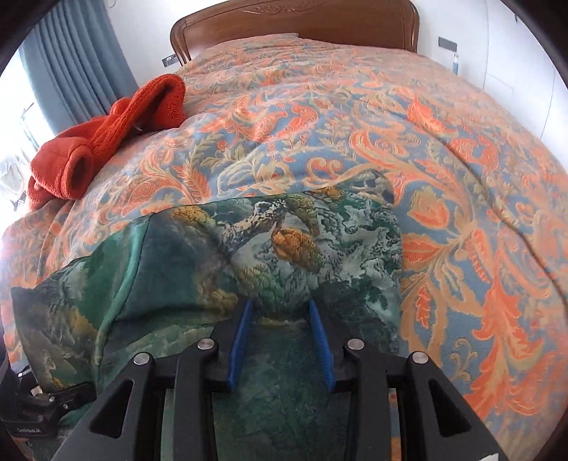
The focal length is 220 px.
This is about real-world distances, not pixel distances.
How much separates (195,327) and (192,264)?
0.117ft

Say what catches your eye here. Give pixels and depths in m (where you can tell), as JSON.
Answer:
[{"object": "red fleece garment", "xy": [106, 141], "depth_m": 0.327}, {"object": "wooden headboard", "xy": [294, 21]}]

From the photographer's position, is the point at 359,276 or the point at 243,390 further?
the point at 359,276

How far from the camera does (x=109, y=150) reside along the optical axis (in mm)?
342

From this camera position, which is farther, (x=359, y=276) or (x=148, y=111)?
(x=148, y=111)

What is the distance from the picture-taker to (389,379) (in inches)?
2.39

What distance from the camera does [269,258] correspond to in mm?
119

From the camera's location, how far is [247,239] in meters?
0.12

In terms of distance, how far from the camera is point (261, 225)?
12.6 cm

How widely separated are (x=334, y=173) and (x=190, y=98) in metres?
0.53

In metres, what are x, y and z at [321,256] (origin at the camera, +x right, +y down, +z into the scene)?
(0.022, 0.006, 0.121)

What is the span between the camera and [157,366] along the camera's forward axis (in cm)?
6.3

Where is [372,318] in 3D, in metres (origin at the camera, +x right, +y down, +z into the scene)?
(0.049, 0.039, 0.107)

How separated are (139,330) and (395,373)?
0.426 feet

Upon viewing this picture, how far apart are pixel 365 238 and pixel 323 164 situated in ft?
0.35

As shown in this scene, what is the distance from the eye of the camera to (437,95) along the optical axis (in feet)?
0.98

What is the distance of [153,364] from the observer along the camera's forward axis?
2.45 inches

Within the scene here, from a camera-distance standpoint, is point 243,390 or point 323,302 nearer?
point 243,390
